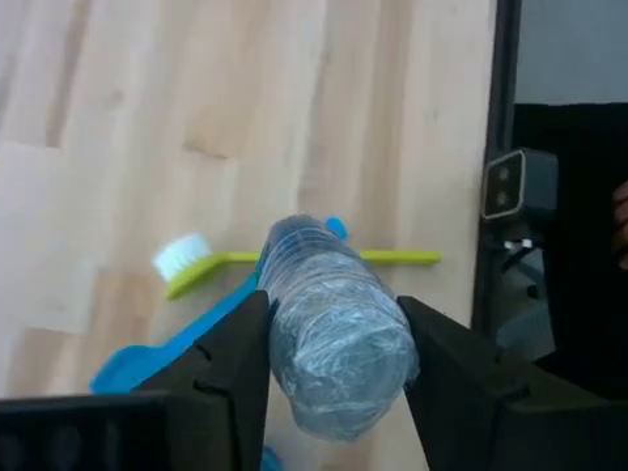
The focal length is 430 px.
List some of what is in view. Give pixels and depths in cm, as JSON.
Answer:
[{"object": "bottle", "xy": [330, 332], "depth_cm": 8.7}, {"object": "yellow-green brush", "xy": [397, 257], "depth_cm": 34.7}]

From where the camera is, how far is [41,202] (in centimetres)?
31.9

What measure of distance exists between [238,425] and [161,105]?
1.091 feet

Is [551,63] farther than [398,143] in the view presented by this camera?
Yes

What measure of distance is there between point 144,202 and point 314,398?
0.29 meters

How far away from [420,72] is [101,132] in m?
0.28

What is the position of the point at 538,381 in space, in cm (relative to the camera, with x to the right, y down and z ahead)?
(3.4, 2.2, 6.5)

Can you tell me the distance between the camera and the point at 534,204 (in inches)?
12.34

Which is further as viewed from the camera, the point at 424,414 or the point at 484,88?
the point at 484,88

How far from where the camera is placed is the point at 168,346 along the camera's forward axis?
31.0 centimetres

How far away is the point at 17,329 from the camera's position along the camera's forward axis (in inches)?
11.93

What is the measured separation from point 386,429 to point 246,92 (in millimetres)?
302

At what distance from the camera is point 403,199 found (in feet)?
1.22

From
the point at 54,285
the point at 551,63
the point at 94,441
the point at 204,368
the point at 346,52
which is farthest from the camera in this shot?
the point at 551,63

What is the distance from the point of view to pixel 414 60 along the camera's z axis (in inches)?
15.45

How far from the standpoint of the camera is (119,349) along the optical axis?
29.5cm

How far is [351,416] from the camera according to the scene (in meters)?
0.09

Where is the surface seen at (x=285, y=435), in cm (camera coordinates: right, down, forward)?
(-2.2, 15.4, 32.5)
